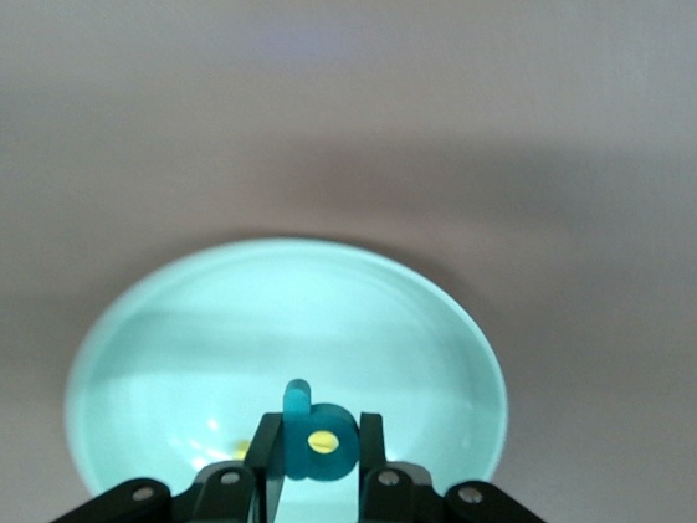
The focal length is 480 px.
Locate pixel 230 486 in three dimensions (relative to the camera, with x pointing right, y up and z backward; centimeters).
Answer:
(-2.8, -5.4, -11.4)

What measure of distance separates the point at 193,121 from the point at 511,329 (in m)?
0.174

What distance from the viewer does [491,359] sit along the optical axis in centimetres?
21.1

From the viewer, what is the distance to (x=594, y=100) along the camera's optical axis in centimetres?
19.8

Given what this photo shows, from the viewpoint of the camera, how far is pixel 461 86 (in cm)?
19.4

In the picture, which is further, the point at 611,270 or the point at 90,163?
the point at 611,270

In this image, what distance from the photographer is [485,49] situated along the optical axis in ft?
0.622

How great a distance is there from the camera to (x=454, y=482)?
24.7 cm

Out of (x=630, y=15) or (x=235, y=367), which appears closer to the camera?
(x=630, y=15)

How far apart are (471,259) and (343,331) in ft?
0.224

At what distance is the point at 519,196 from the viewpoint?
0.695ft

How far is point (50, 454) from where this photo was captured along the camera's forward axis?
0.821 feet

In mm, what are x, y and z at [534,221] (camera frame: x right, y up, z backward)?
(85, 18, -217)

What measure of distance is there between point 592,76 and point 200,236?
0.177m

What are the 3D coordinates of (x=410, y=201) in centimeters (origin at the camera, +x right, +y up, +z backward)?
(2.7, 2.6, -21.0)

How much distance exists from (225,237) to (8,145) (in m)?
0.092

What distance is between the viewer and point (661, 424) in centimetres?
26.3

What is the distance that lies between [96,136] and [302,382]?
13.0cm

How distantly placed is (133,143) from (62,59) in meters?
0.038

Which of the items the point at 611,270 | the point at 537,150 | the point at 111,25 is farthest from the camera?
the point at 611,270

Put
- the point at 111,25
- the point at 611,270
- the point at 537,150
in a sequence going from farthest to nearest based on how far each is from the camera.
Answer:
the point at 611,270 > the point at 537,150 > the point at 111,25

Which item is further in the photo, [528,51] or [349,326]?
[349,326]

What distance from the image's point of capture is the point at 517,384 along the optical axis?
24.8 centimetres
